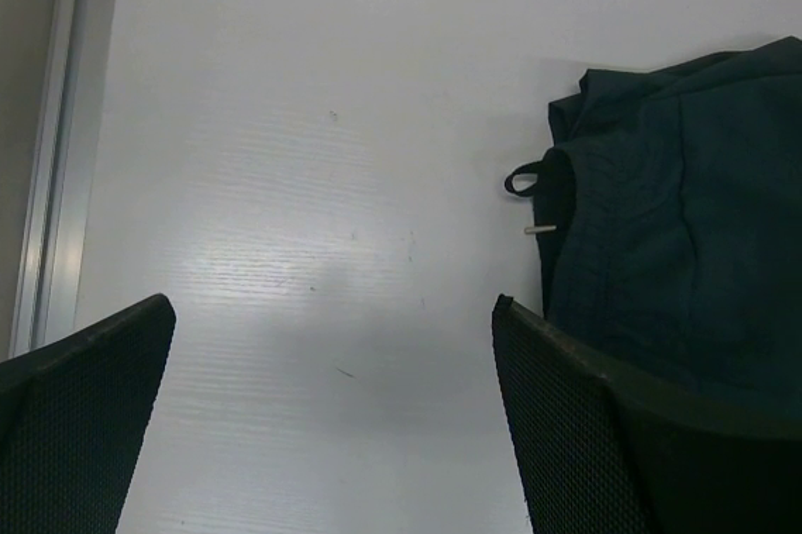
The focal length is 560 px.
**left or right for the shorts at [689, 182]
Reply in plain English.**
To reach the shorts at [689, 182], the hand has to go right.

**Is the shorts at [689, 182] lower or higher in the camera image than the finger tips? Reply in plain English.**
In the camera image, the shorts at [689, 182] appears higher than the finger tips.

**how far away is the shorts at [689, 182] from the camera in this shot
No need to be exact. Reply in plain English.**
The distance between the camera and the shorts at [689, 182] comes out to 347 mm.

